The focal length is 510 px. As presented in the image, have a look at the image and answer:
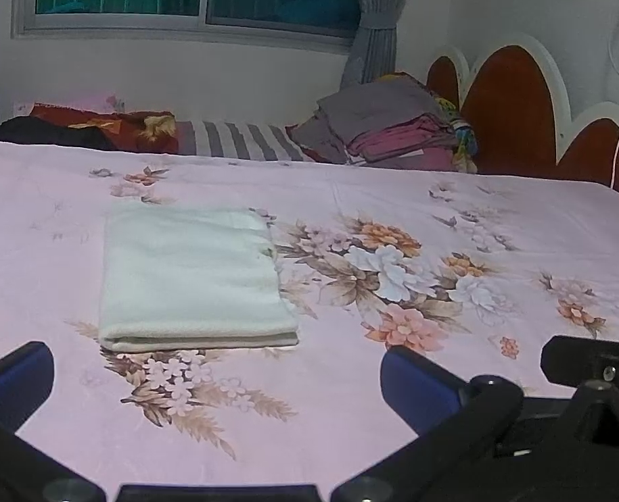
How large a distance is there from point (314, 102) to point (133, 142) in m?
1.100

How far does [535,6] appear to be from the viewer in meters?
1.711

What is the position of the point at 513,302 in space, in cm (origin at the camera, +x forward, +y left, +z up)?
(62.3, -27.2, -6.8)

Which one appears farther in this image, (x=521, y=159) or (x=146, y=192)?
(x=521, y=159)

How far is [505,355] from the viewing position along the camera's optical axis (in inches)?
20.34

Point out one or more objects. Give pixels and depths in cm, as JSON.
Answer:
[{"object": "folded cream cloth", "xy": [194, 287], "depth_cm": 47.9}, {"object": "red headboard", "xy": [515, 115], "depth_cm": 178.8}]

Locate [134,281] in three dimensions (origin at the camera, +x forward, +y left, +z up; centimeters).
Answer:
(46.4, 16.8, -3.0)

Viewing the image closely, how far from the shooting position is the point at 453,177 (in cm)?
107.0

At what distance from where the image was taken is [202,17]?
2.101 meters

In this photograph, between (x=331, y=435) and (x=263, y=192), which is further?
(x=263, y=192)

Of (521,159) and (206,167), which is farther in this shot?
(521,159)

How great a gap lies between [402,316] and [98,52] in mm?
2025

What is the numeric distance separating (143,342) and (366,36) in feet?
7.146

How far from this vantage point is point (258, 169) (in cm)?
90.1

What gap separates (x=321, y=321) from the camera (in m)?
0.515

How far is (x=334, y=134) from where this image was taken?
2.022m

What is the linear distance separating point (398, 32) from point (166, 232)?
84.89 inches

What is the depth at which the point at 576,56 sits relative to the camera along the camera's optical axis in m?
1.531
